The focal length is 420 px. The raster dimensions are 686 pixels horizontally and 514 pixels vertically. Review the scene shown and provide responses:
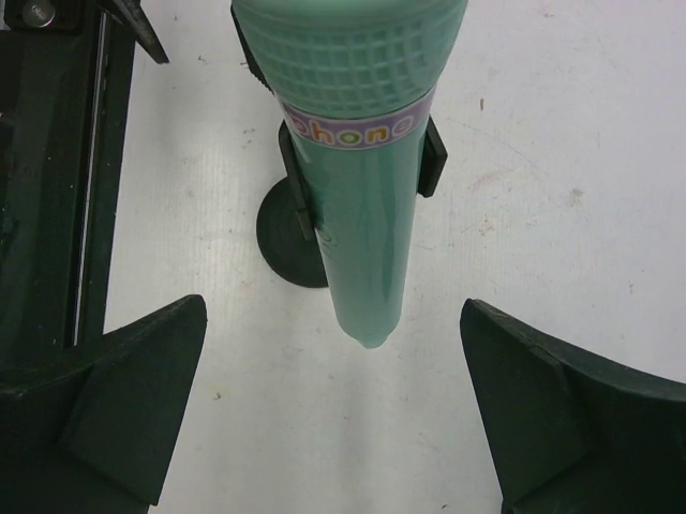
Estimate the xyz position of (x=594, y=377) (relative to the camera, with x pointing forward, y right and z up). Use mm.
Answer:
(80, 48, -23)

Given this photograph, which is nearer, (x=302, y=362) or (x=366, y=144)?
(x=366, y=144)

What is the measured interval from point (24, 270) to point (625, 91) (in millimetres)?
608

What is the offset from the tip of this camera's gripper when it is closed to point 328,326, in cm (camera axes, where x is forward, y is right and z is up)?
(23.6, -0.8, -4.6)

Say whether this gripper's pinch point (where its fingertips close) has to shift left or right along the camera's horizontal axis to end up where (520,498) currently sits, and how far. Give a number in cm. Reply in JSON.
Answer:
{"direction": "right", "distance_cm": 4.7}

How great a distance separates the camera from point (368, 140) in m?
0.091

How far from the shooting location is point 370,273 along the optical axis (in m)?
0.147

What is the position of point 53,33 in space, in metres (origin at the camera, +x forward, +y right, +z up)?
(0.405, -0.279, 0.215)

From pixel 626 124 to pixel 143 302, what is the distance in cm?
50.2

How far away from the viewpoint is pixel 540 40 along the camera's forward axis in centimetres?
43.0

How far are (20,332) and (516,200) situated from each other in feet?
1.548

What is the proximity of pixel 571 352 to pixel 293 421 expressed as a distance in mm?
320

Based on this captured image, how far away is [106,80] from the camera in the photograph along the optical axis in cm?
40.7

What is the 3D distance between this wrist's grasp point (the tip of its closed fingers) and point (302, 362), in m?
0.246

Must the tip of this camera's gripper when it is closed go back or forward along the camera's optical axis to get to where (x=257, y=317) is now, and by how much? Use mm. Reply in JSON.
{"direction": "forward", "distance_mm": 234}

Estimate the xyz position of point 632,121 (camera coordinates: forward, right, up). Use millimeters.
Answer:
(423, 296, 136)

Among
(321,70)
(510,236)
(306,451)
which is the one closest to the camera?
(321,70)

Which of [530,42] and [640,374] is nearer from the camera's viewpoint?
[640,374]

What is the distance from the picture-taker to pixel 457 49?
424 mm

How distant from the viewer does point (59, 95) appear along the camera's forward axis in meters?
0.398

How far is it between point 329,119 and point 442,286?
0.329 meters

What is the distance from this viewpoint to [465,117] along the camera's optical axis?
41.6cm

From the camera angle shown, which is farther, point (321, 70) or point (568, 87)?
point (568, 87)

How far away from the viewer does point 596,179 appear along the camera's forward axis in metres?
0.414

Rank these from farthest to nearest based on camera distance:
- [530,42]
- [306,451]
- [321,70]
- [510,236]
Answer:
[530,42], [510,236], [306,451], [321,70]

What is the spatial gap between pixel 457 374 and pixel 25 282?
0.400 m

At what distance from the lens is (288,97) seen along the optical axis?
85 millimetres
